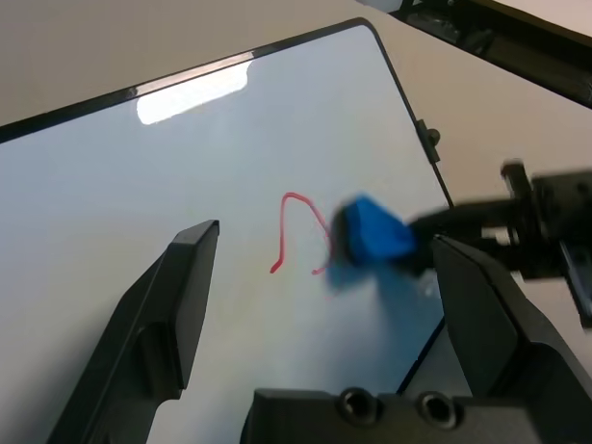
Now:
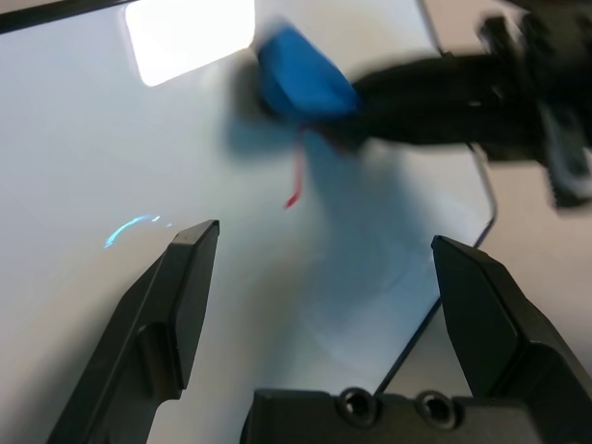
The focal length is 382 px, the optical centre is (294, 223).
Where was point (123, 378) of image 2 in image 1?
on the gripper
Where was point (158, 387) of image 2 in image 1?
on the gripper
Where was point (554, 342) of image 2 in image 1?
on the gripper
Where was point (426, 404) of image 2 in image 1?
on the gripper
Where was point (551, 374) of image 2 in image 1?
on the gripper
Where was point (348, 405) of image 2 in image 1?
on the gripper
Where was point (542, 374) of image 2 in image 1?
on the gripper
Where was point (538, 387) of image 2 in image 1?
on the gripper
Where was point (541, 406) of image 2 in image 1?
on the gripper
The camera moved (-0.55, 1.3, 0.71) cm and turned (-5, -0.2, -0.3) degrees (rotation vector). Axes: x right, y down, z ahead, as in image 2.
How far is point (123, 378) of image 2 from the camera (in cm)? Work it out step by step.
In image 1: it moves with the camera, so can't triangulate
Depth by eye ≈ 7.1 cm
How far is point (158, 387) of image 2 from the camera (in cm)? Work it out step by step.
In image 1: it moves with the camera, so can't triangulate
Depth by eye ≈ 9.2 cm
